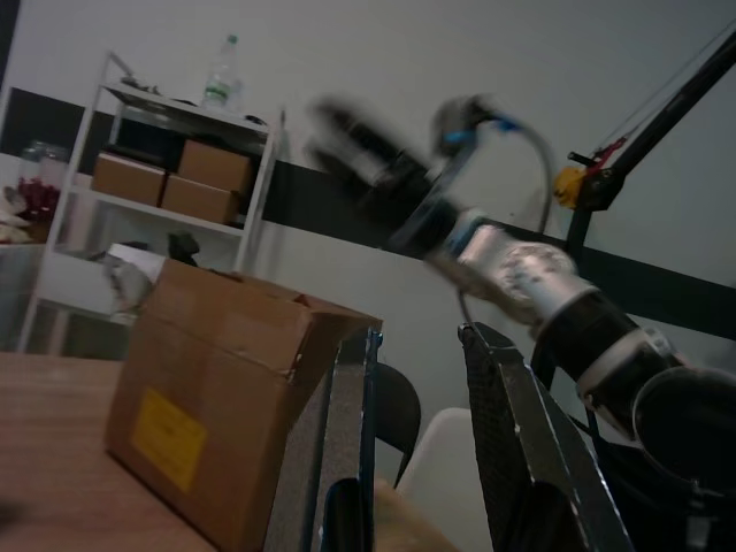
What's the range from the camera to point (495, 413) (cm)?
7.9 cm

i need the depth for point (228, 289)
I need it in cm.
44.7 cm

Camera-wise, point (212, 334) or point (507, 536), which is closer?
point (507, 536)

